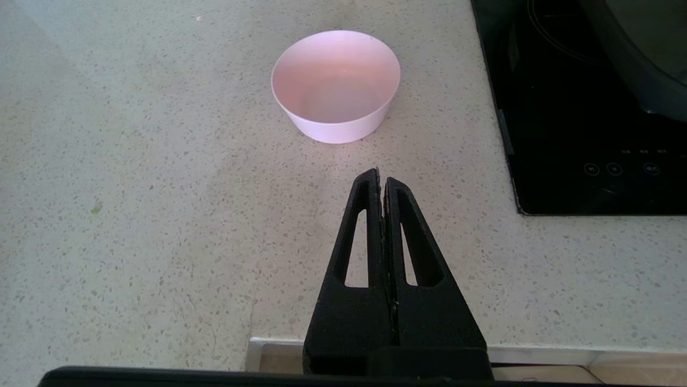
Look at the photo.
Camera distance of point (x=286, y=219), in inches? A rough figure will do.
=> 12 inches or so.
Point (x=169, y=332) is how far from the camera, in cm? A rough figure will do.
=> Point (x=169, y=332) sits about 28 centimeters away.
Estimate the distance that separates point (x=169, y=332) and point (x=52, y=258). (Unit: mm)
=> ~144 millimeters
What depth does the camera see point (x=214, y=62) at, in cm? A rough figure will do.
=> It's about 43 centimeters away.
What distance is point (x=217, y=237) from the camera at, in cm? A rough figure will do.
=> I'd estimate 31 centimeters.
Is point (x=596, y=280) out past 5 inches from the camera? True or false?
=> True
